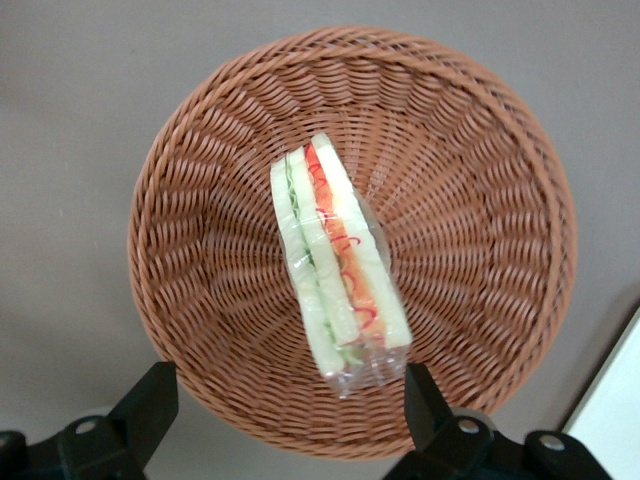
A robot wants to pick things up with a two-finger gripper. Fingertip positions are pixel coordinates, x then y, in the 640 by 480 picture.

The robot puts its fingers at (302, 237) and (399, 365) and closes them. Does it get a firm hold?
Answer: No

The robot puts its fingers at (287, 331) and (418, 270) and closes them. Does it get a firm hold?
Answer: Yes

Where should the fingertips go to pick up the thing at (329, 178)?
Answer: [[284, 319], [408, 257]]

